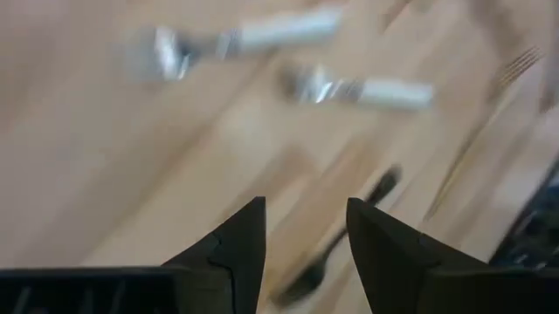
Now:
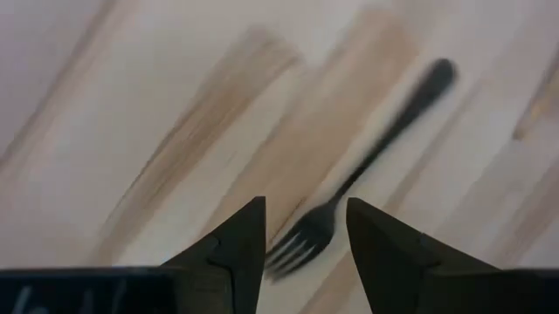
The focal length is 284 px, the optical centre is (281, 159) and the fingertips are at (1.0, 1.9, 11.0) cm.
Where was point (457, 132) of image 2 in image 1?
[398, 210]
